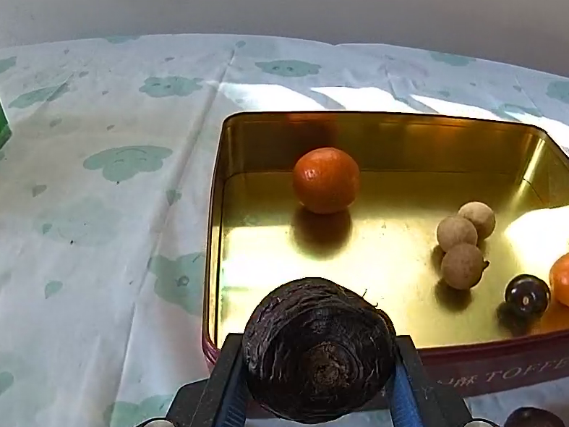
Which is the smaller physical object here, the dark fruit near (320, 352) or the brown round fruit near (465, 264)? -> brown round fruit
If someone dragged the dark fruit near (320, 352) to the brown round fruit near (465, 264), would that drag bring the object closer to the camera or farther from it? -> farther
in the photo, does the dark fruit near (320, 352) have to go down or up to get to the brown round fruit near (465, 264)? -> up
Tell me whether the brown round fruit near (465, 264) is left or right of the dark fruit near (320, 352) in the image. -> right
